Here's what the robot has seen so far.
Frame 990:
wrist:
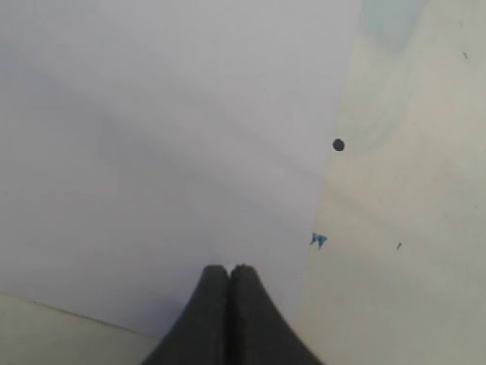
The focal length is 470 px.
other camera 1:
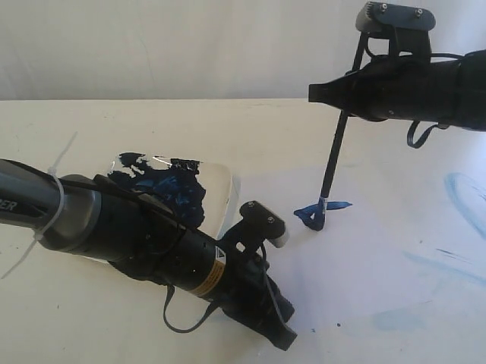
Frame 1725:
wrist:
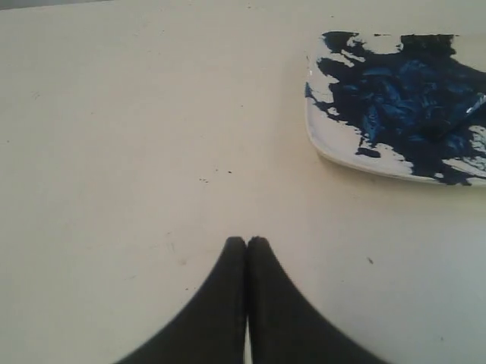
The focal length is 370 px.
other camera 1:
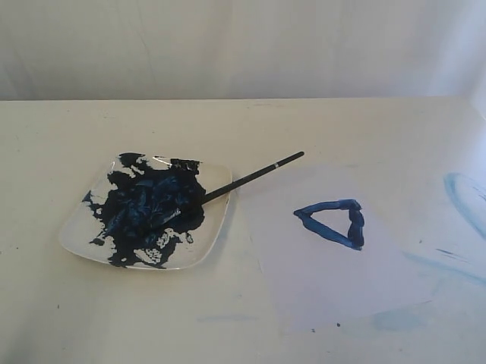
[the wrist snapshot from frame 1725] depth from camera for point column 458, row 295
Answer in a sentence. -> I'd say 23.1 cm.
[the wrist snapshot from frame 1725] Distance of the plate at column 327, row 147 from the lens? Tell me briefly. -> Looks like 30.5 cm.
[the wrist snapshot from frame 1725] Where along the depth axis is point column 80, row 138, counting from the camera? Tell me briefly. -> Approximately 36.5 cm.
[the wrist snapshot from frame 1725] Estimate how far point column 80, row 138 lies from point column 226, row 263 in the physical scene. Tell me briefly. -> Somewhere around 31.2 cm.
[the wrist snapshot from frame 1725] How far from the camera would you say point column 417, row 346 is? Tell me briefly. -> 21.2 cm from the camera.
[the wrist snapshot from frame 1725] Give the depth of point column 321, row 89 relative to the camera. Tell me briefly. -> Depth: 38.7 cm.
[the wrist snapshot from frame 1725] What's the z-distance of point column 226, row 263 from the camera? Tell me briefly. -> Maybe 9.7 cm.
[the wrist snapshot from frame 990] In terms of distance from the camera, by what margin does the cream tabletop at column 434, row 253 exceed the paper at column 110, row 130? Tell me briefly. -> Estimated 2.3 cm.
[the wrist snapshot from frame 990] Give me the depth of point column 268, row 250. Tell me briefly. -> Around 13.2 cm.
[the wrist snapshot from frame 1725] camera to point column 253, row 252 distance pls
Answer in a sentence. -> Its depth is about 10.3 cm.
